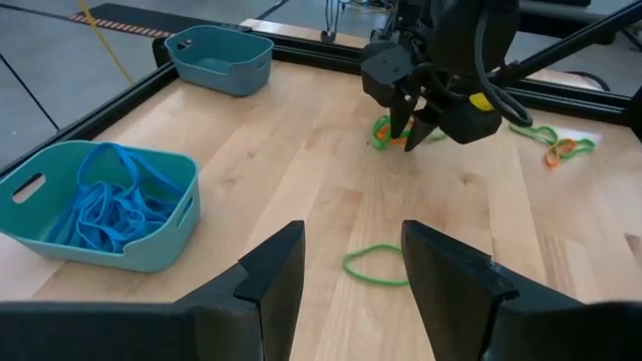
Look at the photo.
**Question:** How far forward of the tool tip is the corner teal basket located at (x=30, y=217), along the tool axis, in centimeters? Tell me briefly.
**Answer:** Around 16.3 centimetres to go.

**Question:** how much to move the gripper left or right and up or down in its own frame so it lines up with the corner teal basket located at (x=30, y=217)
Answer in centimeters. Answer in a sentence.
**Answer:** The gripper should go 27.4 centimetres to the left and 7.1 centimetres down.

